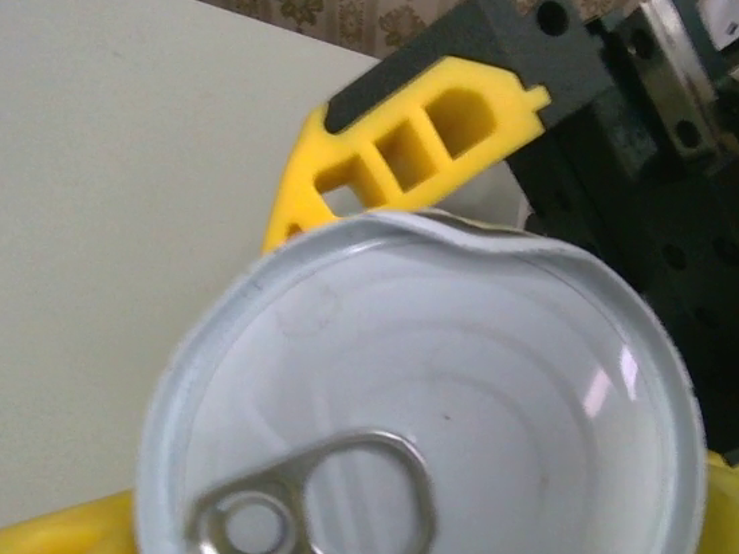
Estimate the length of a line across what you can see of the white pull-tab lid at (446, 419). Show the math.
Physical size ~ 7.6 cm
Edges: (148, 419), (698, 419)
Size in the image = 698 - 148 = 550 px
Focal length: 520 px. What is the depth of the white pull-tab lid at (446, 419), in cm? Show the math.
Depth = focal length * physical size / size in the image = 520 * 7.6 / 550 = 7.2 cm
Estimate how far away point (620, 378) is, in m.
0.07
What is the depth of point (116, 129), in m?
0.18
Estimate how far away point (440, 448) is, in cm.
7.2
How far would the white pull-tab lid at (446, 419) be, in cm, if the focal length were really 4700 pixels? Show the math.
Depth = focal length * physical size / size in the image = 4700 * 7.6 / 550 = 64.9 cm
